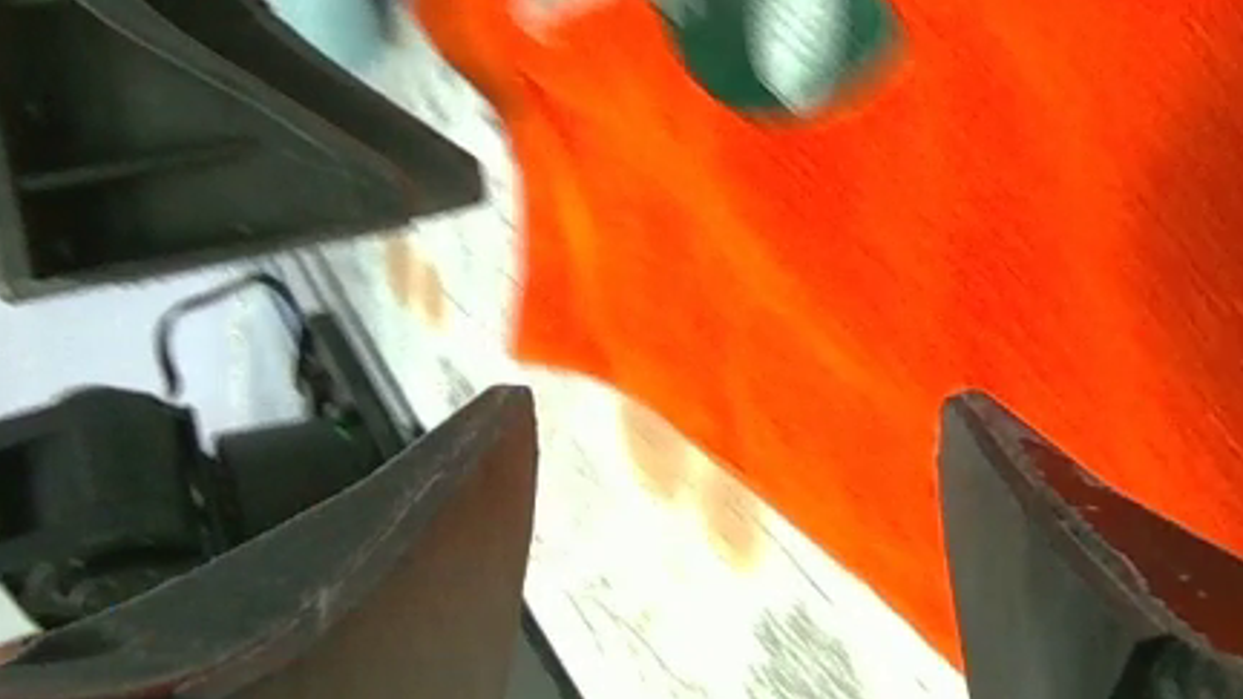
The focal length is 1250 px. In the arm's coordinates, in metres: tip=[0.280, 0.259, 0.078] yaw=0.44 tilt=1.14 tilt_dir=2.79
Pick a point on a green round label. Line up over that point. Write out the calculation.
Green round label: pixel (778, 12)
Spot straight below the gripper: (1125, 332)
Error right in the picture: about -0.067 m
Error up in the picture: about 0.048 m
Picture right, in the arm's axes = (cos(yaw), sin(yaw)) = (cos(0.44), sin(0.44)) = (0.905, 0.426)
Picture up, in the arm's axes = (-sin(yaw), cos(yaw)) = (-0.426, 0.905)
Move = error right * picture right + error up * picture up = -0.067 * (0.905, 0.426) + 0.048 * (-0.426, 0.905) = (-0.081, 0.015) m
Goal = tip + move = (0.280, 0.259) + (-0.081, 0.015) = (0.199, 0.274) m
Length of the move = sqrt((-0.081)^2 + 0.015^2) = 0.082 m
Lined up already (within 0.02 m)? 0.082 >= 0.02, so no
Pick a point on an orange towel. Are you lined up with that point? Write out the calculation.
Orange towel: pixel (1083, 217)
Spot straight below the gripper: (1125, 332)
Error right in the picture: about -0.008 m
Error up in the picture: about 0.016 m
Picture right, in the arm's axes = (cos(yaw), sin(yaw)) = (cos(0.44), sin(0.44)) = (0.905, 0.426)
Picture up, in the arm's axes = (-sin(yaw), cos(yaw)) = (-0.426, 0.905)
Move = error right * picture right + error up * picture up = -0.008 * (0.905, 0.426) + 0.016 * (-0.426, 0.905) = (-0.014, 0.011) m
Goal = tip + move = (0.280, 0.259) + (-0.014, 0.011) = (0.266, 0.270) m
Length of the move = sqrt((-0.014)^2 + 0.011^2) = 0.018 m
Lined up (within 0.02 m)? 0.018 < 0.02, so yes
